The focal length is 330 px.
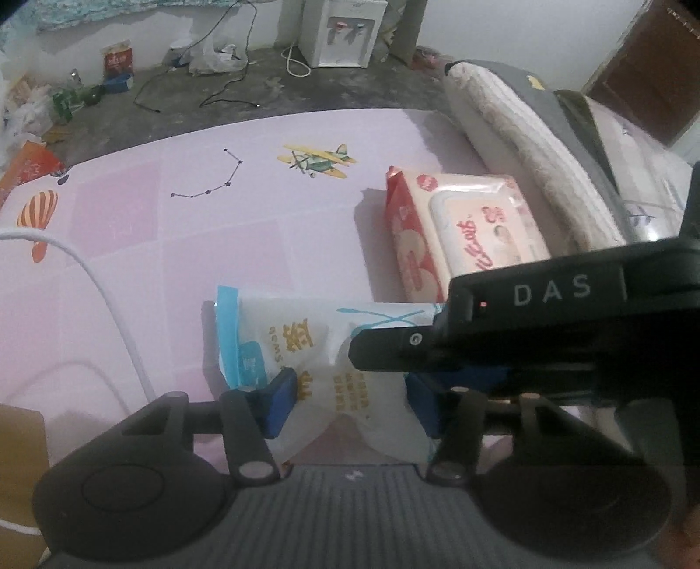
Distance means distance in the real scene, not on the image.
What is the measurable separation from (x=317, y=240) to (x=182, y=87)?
116.3 cm

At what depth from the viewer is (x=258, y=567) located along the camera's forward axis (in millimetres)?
34

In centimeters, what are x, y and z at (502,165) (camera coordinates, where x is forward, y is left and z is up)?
(27.4, -14.7, 12.6)

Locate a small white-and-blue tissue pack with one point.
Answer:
[306,346]

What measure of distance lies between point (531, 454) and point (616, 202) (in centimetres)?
31.8

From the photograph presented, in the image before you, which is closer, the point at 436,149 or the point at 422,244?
the point at 422,244

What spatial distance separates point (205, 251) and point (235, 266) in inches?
1.10

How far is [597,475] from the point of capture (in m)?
0.046

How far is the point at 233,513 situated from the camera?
1.78 inches

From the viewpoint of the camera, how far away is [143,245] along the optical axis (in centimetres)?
21.5

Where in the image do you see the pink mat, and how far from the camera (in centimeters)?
(184,228), 22.7 centimeters

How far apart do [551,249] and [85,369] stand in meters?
0.376

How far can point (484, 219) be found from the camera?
0.698 feet

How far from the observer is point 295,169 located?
0.873ft

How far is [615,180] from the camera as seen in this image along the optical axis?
0.895 feet

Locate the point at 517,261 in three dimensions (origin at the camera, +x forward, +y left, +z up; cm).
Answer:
(20.4, -11.5, 2.4)

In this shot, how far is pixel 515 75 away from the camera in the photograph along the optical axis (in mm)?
279

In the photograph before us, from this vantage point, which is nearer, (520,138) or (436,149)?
(520,138)

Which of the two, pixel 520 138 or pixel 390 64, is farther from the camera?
pixel 390 64
